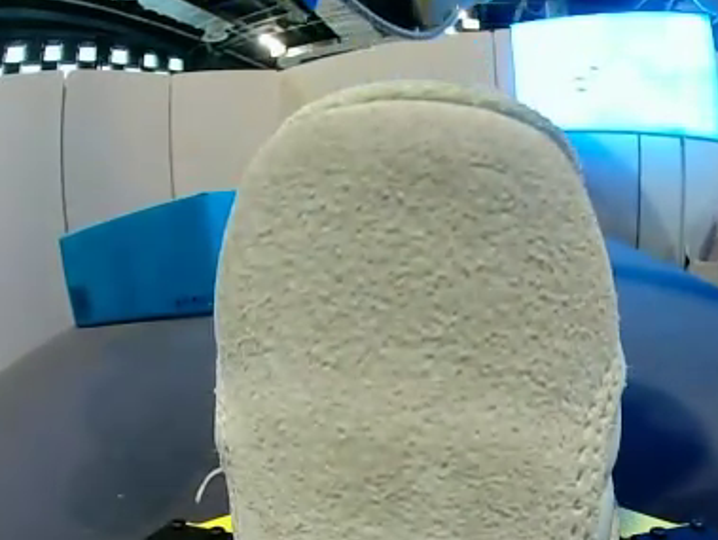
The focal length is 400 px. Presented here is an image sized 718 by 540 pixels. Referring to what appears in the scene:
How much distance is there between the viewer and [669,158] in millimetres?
1569

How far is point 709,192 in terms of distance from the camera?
1444 millimetres

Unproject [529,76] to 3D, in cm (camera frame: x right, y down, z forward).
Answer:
(82.8, -107.9, 183.3)

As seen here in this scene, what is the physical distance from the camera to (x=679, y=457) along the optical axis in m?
0.123

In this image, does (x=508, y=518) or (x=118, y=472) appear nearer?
(x=508, y=518)

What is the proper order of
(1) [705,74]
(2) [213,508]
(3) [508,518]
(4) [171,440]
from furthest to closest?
(1) [705,74]
(4) [171,440]
(2) [213,508]
(3) [508,518]

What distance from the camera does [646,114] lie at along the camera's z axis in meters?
1.418

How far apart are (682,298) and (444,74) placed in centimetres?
222.3

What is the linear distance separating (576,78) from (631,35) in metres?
0.390

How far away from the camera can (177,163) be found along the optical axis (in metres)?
2.406

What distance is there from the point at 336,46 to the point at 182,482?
16.708 feet

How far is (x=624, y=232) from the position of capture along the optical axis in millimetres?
1853

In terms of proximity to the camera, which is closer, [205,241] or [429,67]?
[205,241]

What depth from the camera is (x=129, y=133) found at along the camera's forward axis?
2156 millimetres

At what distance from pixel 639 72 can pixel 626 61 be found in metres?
0.087

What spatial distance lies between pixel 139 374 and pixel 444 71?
2396 millimetres

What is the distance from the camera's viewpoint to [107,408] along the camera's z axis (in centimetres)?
24.6

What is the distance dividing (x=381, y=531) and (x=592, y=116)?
209.9 centimetres

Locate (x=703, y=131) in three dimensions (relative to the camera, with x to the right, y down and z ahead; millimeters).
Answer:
(1439, -729, 1217)

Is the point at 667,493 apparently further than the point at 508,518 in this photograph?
Yes

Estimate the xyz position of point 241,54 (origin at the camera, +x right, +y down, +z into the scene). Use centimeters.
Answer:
(-158.7, -277.0, 442.2)

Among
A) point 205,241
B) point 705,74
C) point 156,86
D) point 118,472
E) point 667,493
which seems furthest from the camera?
point 156,86

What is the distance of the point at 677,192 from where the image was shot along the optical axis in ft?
5.154
